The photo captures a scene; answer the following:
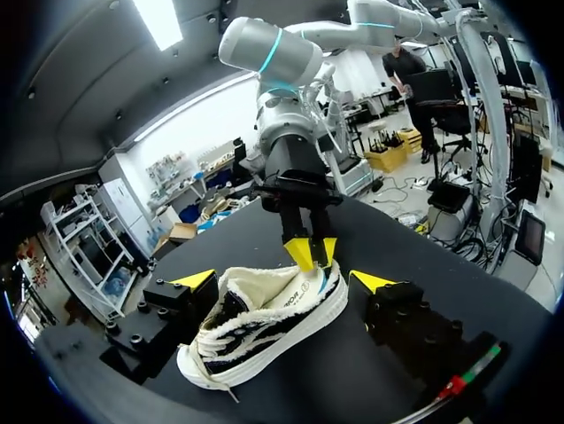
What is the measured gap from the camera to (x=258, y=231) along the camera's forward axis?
481 millimetres

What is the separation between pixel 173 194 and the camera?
3.983 m

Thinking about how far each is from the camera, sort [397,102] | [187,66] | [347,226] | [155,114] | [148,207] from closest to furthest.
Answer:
[347,226] < [187,66] < [155,114] < [148,207] < [397,102]

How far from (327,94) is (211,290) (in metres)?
1.802

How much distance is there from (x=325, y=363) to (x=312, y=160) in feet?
0.842

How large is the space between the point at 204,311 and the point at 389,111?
662.4cm

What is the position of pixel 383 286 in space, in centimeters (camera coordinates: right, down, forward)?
(4.7, 3.5, 7.3)

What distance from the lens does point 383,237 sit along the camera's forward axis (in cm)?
26.9

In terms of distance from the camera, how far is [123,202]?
2.945 m

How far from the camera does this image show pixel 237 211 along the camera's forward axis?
2.273ft

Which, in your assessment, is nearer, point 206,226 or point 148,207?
point 206,226

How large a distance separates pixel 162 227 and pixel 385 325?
3841mm

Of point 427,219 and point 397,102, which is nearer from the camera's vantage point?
point 427,219

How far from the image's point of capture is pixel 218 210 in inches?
52.06

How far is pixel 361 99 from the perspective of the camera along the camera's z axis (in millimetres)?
4613

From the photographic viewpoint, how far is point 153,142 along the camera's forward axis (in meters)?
3.692

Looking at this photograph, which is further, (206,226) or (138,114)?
(138,114)

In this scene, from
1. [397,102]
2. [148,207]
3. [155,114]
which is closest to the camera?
[155,114]

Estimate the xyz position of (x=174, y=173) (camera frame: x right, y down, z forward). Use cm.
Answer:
(-271.5, -95.9, 412.3)

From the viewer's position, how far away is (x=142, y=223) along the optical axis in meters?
3.393

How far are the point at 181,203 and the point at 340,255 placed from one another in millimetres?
4676

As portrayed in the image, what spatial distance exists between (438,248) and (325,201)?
18.3 cm

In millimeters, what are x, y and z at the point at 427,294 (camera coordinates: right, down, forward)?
(170, 99, 154)
